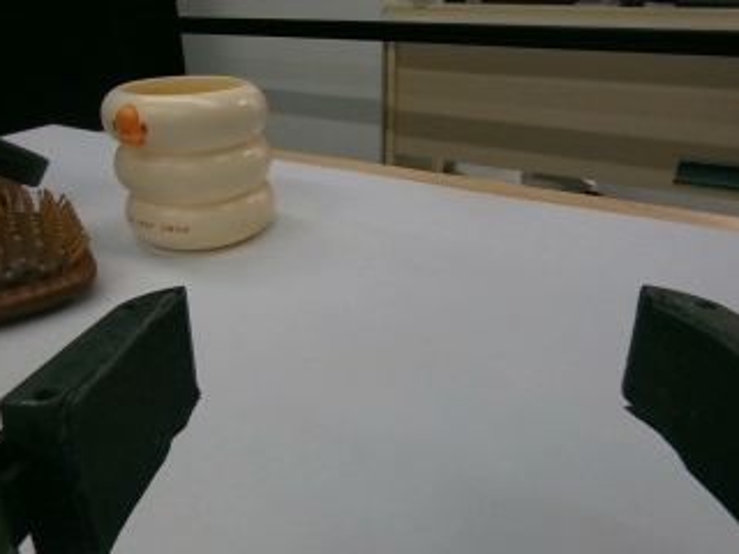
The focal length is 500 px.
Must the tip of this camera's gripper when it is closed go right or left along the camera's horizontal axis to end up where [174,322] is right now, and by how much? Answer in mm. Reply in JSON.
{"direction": "left", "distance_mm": 42}

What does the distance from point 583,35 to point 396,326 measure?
3.097ft

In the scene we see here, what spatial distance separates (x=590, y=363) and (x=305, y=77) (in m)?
1.490

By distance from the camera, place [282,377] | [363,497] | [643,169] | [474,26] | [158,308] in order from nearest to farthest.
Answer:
[158,308] < [363,497] < [282,377] < [474,26] < [643,169]

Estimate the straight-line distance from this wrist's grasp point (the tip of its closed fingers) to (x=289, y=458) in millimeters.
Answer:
104

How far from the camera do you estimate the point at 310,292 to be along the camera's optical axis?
291mm

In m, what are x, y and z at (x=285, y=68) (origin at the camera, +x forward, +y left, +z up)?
(1.556, 0.262, 0.651)

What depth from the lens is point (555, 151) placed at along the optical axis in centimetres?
137.5

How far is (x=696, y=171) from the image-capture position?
1254 mm

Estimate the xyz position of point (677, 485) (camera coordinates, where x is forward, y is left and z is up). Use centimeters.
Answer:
(17.8, -10.9, -7.4)

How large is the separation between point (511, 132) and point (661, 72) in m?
0.376

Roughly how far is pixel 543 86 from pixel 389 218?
1117 mm

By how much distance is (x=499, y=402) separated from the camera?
0.213 meters

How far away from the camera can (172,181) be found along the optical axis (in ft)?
0.985

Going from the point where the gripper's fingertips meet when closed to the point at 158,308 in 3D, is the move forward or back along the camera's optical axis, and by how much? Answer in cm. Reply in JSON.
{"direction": "back", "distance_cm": 2.9}

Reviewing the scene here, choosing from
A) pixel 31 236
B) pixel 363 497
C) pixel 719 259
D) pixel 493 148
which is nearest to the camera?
pixel 363 497

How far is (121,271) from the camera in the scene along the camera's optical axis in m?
0.309

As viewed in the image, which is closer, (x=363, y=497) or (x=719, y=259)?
(x=363, y=497)

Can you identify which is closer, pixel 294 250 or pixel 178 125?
pixel 178 125

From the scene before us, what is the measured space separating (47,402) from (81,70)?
5.612 feet

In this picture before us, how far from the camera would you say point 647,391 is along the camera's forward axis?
95mm

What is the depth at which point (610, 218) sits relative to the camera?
0.386 meters

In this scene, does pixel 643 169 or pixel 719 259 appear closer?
pixel 719 259

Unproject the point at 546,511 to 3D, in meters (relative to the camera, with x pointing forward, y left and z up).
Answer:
(0.169, -0.060, -0.079)

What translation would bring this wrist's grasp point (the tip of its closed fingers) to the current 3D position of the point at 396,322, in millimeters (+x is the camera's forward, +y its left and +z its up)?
(153, -6, -17)

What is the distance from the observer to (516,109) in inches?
53.75

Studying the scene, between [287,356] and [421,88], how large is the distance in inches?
53.35
